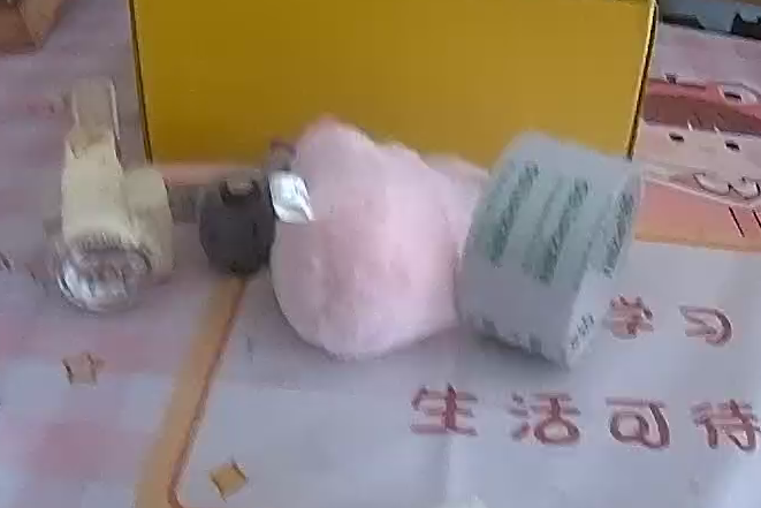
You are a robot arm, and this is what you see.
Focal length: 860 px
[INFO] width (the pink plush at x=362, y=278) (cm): 6.5
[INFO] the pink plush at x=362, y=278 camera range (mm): 292
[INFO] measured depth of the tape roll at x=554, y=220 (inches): 11.3
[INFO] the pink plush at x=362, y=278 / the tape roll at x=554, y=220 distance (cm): 6.8
